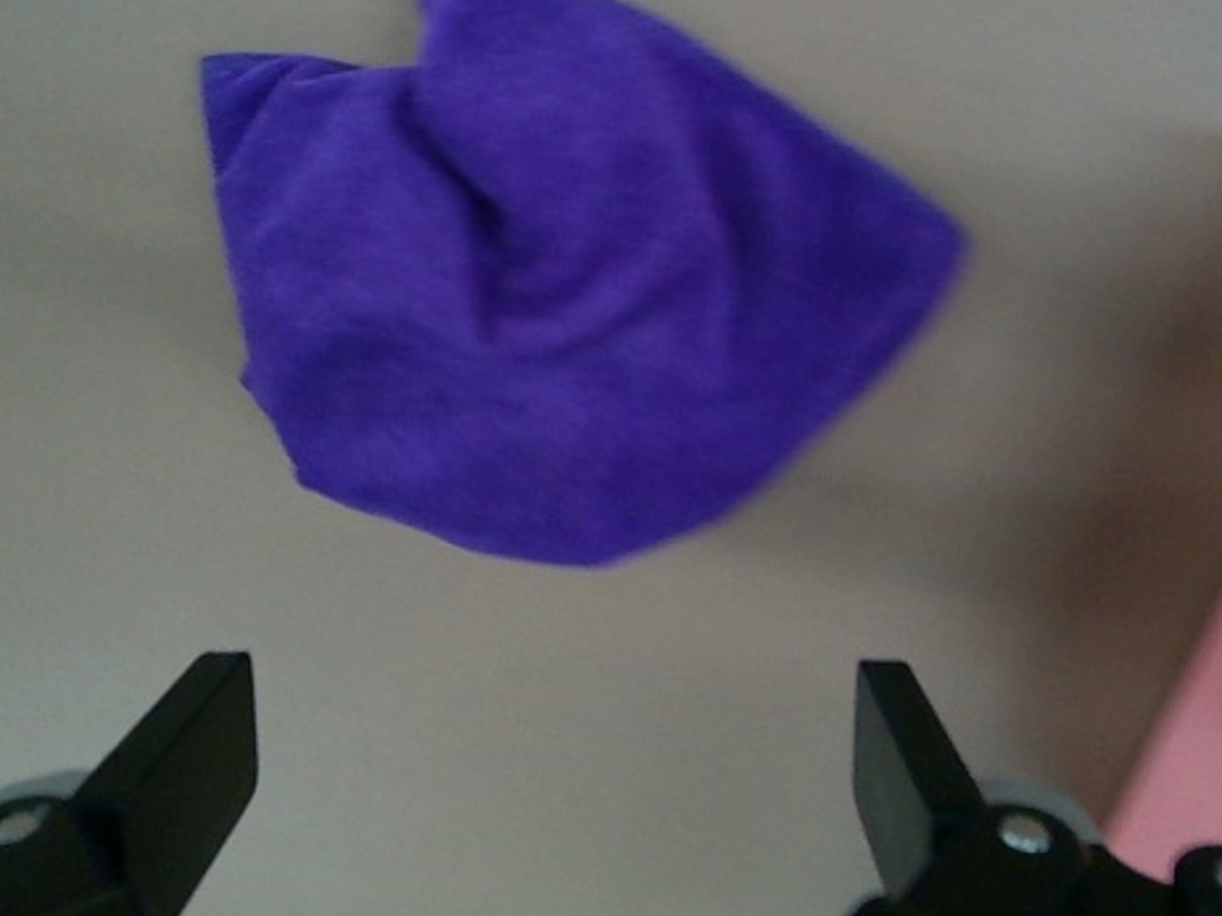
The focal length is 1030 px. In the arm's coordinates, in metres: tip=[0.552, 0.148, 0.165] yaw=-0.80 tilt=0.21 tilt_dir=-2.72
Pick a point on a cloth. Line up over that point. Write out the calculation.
Cloth: pixel (547, 304)
Spot straight below the gripper: (624, 361)
Gap right in the picture ~ -0.021 m
Gap up in the picture ~ 0.020 m
Picture right, in the arm's axes = (cos(yaw), sin(yaw)) = (cos(-0.80), sin(-0.80)) = (0.697, -0.717)
Picture up, in the arm's axes = (-sin(yaw), cos(yaw)) = (0.717, 0.697)
Move = gap right * picture right + gap up * picture up = -0.021 * (0.697, -0.717) + 0.020 * (0.717, 0.697) = (0.000, 0.029) m
Target = tip + move = (0.552, 0.148) + (0.000, 0.029) = (0.552, 0.177) m
Distance to move = sqrt(0.000**2 + 0.029**2) = 0.029 m
Lined up before moving (within 0.02 m)? 0.029 >= 0.02, so no
